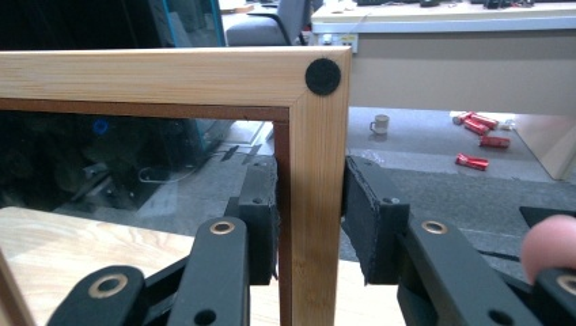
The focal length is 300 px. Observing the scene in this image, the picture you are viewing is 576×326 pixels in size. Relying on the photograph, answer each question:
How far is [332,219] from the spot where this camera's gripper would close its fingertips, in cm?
1.5

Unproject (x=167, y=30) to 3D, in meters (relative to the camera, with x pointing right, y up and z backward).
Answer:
(-0.508, 0.570, -1.251)

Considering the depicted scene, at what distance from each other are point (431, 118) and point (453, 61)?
780mm

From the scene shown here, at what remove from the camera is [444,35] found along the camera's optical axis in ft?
3.910

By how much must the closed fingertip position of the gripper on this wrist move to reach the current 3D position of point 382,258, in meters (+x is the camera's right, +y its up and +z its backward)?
(0.017, -0.018, 0.032)

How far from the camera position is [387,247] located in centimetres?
8.0

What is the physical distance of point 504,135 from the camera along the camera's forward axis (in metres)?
1.749

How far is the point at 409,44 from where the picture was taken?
1240 millimetres

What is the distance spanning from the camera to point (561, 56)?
1148 mm

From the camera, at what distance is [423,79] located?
131.8 centimetres

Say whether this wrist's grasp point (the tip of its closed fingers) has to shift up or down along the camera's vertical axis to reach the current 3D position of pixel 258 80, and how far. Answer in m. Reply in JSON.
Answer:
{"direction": "up", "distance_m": 0.034}

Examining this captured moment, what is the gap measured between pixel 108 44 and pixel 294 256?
4.417ft

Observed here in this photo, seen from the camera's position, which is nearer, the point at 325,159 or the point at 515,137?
the point at 325,159

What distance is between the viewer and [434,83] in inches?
51.91

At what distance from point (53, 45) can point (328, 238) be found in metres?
1.432

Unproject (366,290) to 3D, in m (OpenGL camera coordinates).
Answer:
(0.090, -0.143, -0.332)

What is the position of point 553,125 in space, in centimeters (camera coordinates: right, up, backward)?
(134.2, 19.3, -147.2)

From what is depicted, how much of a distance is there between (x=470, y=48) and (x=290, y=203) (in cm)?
141.2

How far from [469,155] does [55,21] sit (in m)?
2.003

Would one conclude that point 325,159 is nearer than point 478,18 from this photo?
Yes

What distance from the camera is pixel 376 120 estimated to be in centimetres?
183.1

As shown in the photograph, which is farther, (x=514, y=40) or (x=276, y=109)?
(x=514, y=40)

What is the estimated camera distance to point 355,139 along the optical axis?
1.836m

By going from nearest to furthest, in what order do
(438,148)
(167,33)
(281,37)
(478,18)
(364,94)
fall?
(478,18)
(167,33)
(364,94)
(438,148)
(281,37)

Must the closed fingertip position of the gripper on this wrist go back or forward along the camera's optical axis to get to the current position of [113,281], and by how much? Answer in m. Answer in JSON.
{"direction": "back", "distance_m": 0.053}

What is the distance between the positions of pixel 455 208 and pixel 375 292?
1174 mm

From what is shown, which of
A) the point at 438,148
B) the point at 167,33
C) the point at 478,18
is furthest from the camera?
the point at 438,148
